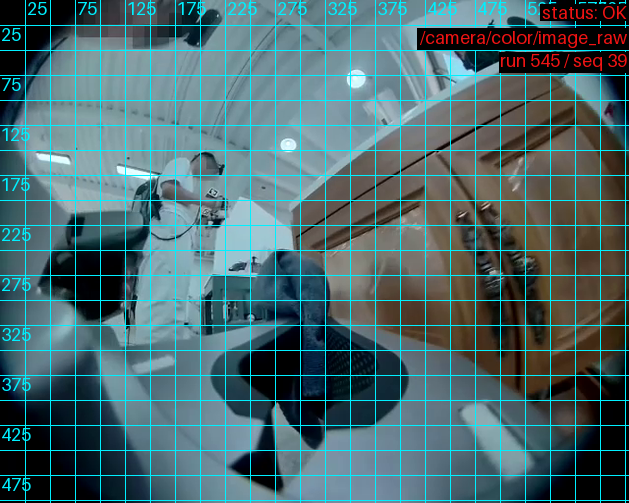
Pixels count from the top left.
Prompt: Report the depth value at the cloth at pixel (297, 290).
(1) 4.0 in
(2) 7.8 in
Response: 1

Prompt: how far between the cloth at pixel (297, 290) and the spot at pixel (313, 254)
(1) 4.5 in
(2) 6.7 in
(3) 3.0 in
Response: 2

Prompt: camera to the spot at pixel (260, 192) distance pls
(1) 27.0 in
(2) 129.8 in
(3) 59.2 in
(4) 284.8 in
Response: 4

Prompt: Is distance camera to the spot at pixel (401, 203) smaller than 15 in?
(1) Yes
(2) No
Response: 1

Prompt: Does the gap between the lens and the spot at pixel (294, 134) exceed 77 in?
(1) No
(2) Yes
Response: 2

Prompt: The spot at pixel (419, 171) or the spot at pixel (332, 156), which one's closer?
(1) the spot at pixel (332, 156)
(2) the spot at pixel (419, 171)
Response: 2

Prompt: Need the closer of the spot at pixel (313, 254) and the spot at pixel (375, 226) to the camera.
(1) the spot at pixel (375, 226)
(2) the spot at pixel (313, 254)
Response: 1

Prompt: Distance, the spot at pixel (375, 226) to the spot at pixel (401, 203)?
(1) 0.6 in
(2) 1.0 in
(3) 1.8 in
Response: 3

